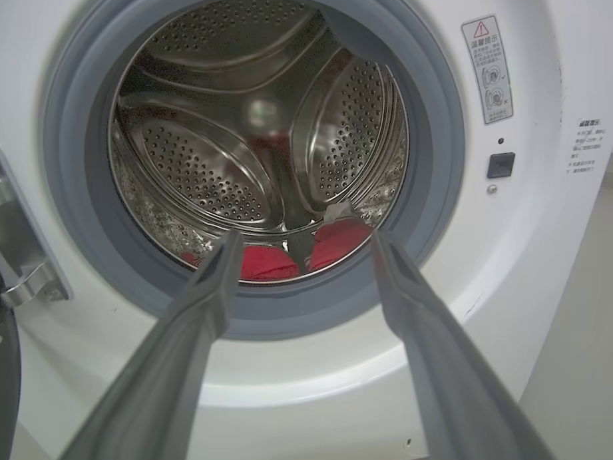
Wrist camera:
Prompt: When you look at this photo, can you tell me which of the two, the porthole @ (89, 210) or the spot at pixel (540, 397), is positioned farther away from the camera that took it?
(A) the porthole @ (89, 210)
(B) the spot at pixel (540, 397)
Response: B

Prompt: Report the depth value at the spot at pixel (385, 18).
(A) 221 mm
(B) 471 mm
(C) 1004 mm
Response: A

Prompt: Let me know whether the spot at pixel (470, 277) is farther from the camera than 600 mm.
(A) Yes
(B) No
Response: B

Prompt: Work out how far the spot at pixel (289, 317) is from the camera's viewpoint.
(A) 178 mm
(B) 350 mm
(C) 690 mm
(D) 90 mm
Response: B

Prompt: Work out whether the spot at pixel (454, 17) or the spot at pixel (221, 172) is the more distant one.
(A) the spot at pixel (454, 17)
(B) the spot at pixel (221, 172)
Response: B

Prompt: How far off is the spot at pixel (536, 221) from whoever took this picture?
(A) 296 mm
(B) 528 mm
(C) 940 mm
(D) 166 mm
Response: A

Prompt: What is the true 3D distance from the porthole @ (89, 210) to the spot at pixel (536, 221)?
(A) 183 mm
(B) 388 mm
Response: B

